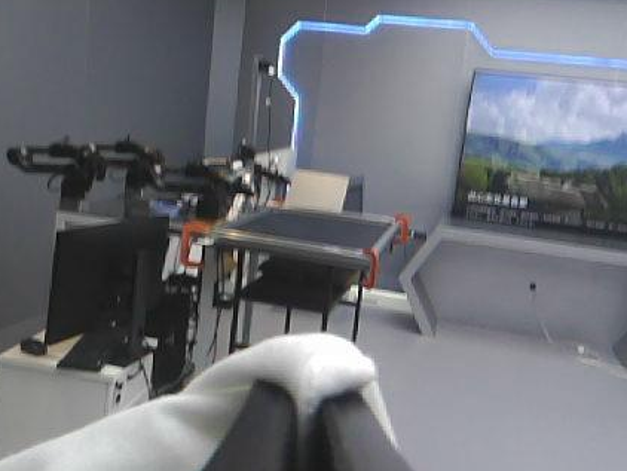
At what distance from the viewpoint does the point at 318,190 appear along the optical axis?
18.797ft

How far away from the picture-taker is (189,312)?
306.4 cm

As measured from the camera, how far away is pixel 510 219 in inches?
224.46

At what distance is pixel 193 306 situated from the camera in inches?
121.42

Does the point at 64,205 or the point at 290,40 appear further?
the point at 290,40

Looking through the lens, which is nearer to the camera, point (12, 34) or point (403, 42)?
point (12, 34)

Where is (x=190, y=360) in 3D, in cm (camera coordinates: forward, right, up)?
(313.9, -52.6, -53.6)

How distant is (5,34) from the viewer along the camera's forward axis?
357.7 cm

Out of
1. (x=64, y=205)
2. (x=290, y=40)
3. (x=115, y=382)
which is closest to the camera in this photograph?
(x=115, y=382)

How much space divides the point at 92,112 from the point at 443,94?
9.055ft

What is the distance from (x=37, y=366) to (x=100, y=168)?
3.788ft

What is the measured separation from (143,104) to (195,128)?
1122 millimetres

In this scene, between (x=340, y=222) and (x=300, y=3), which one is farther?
(x=300, y=3)

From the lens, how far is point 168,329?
2.939 meters

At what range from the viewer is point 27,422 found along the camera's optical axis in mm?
2428

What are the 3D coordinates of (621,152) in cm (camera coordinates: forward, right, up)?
(544.2, 224.6, 60.7)

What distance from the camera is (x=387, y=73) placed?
19.628 feet

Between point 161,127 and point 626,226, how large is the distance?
3.543 m

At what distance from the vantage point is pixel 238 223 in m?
3.052

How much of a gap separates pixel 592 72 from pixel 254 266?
3.504 metres

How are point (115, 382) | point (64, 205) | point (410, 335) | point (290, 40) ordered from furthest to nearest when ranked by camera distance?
point (290, 40) > point (410, 335) > point (64, 205) > point (115, 382)

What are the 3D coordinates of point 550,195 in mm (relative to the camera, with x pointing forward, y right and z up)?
(5607, 1788, 303)

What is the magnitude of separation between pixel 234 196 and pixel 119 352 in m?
0.908
